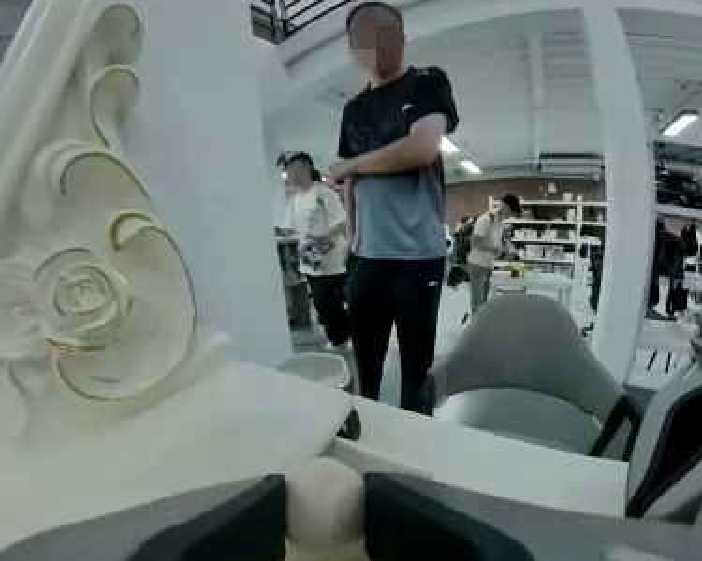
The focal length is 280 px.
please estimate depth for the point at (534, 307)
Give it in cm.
roughly 73.3 cm
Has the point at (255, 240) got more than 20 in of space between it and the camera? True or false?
false
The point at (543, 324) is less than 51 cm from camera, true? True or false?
false
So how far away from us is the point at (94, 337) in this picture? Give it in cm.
roughly 13.3 cm
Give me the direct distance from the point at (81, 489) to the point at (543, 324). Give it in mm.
roughly 922 mm
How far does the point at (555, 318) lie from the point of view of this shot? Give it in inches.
roughly 27.6 in
